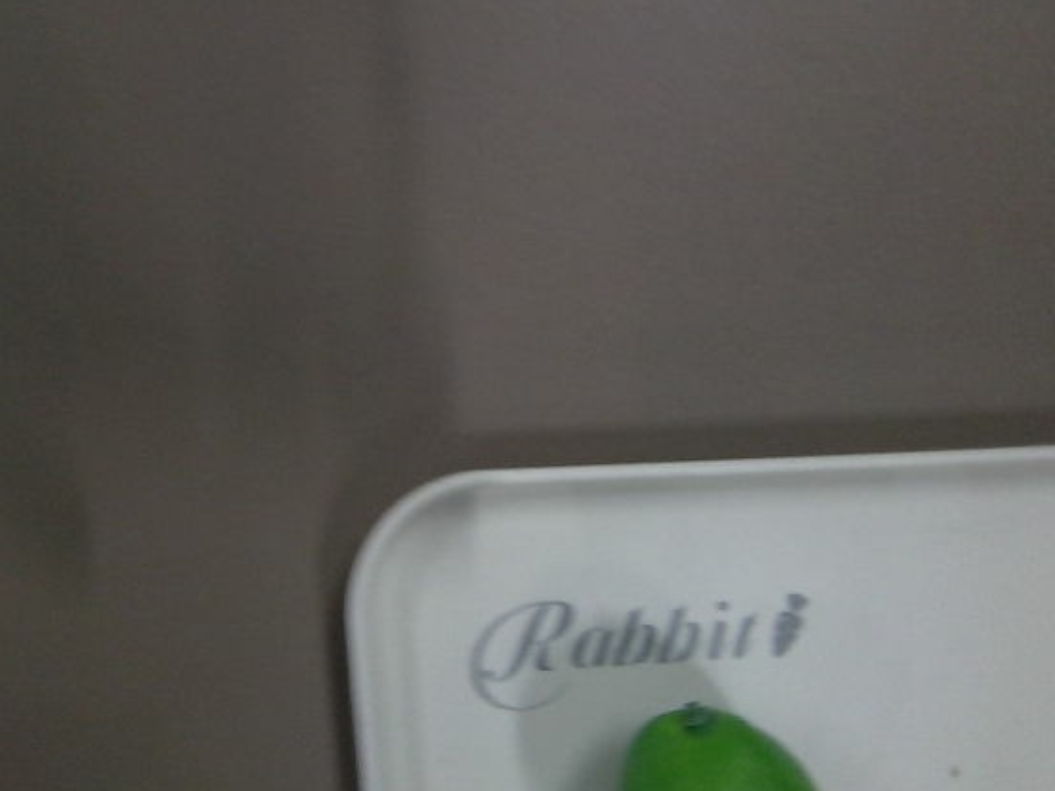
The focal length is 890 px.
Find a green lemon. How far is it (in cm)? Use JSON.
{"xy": [708, 776], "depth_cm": 21.5}
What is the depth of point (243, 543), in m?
0.238
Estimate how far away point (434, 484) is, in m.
0.237
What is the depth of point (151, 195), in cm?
22.9
